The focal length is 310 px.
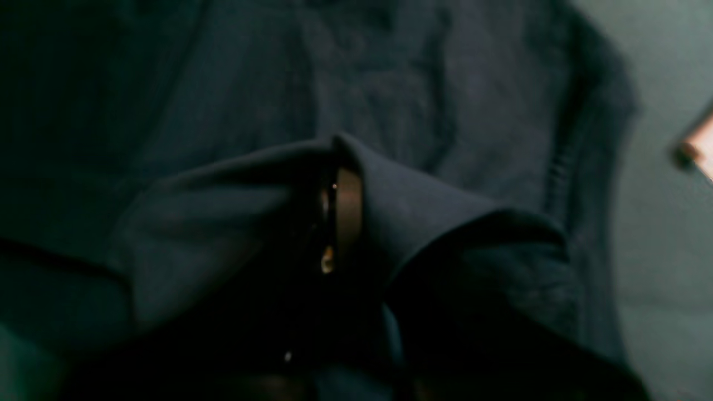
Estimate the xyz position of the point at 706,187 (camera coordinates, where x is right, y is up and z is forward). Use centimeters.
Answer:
(16.8, 0.6, 14.3)

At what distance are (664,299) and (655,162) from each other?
65 millimetres

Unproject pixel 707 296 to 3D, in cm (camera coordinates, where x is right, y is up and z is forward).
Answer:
(16.1, -4.4, 13.7)

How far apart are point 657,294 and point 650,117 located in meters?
0.09

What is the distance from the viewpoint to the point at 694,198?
0.470 feet

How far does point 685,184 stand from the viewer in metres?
0.14

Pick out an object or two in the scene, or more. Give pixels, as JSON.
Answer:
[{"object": "shirt", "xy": [389, 72]}]

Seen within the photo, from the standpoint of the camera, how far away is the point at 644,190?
0.14 metres

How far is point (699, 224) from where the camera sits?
14.2 centimetres

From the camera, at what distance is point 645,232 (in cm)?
14.3

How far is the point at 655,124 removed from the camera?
149mm

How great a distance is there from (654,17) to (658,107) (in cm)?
5.0

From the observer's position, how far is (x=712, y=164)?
0.14m

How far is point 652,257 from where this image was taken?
142 mm

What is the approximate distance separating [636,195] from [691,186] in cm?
2.8
